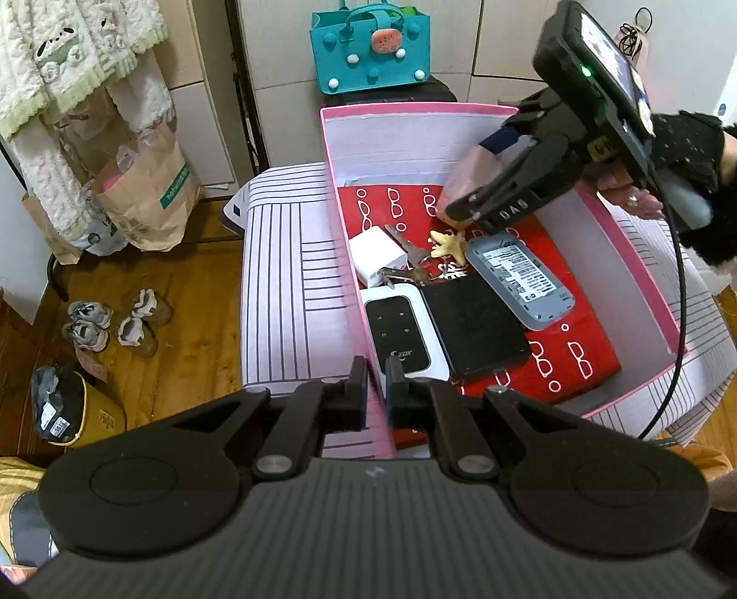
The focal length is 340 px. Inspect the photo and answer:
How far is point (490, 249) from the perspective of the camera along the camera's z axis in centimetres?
27.4

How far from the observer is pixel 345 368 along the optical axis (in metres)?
0.254

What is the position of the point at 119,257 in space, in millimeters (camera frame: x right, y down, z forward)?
(-1065, -118, 1160)

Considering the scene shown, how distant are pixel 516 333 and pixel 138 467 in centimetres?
24.4

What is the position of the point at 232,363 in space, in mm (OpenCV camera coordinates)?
(-416, 231, 941)

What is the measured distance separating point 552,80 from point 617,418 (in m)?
0.276

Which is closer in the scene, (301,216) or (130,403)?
(301,216)

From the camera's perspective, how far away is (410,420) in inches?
3.84

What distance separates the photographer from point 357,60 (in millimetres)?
716

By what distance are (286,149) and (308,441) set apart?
1.164 metres

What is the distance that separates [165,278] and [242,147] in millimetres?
585

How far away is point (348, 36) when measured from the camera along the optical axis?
0.655 metres

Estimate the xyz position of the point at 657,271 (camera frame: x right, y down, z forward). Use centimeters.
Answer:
(36.9, -1.8, 33.1)

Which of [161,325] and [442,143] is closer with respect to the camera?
[442,143]

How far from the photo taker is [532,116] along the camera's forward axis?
0.230 m

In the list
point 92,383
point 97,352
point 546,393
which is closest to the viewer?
point 546,393

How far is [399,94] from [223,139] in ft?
2.214

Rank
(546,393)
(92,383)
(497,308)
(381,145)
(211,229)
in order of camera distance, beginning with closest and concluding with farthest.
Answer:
(546,393) → (497,308) → (381,145) → (92,383) → (211,229)

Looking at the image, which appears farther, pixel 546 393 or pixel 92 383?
pixel 92 383

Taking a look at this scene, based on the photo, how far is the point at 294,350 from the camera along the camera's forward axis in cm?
26.5

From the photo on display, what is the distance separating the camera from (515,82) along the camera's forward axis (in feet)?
3.303

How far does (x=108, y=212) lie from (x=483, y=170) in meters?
1.029

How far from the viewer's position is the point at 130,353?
93.6 centimetres
